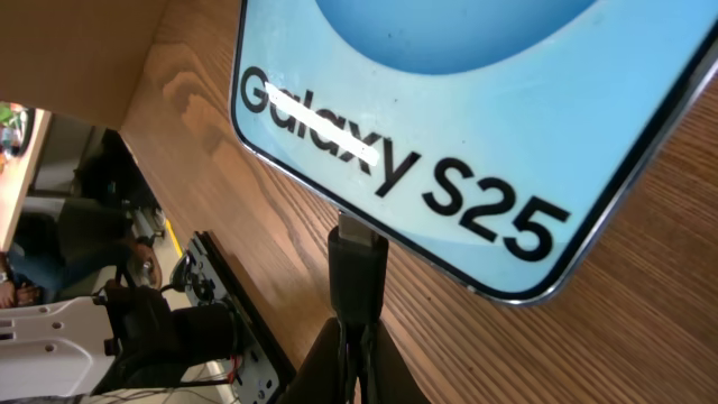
### Depth to the spot at (145, 308), please. [mm]
337 mm

### How far away does the spot at (22, 157) sit from the point where this was shot, in mm?
1525 mm

### distance from camera to the spot at (208, 378), in mm?
397 mm

